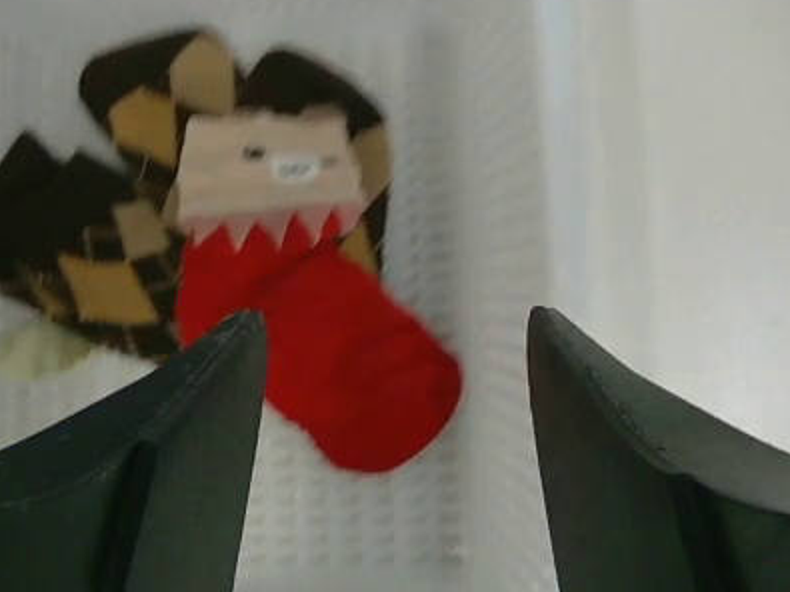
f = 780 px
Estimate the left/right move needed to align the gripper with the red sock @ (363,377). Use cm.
The side-to-side move that centers the gripper on the red sock @ (363,377) is 1.4 centimetres left.
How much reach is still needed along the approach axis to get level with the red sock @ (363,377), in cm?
The red sock @ (363,377) lies ahead of the gripper tips, along the gripper axis, by 9.9 centimetres.
